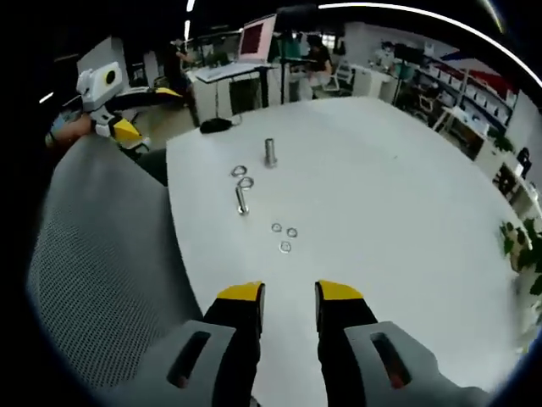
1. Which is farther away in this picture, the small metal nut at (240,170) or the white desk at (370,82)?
The white desk.
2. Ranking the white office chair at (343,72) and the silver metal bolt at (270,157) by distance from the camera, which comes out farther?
The white office chair.
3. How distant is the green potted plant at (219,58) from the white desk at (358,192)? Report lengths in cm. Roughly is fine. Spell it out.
Three hundred forty-one centimetres.
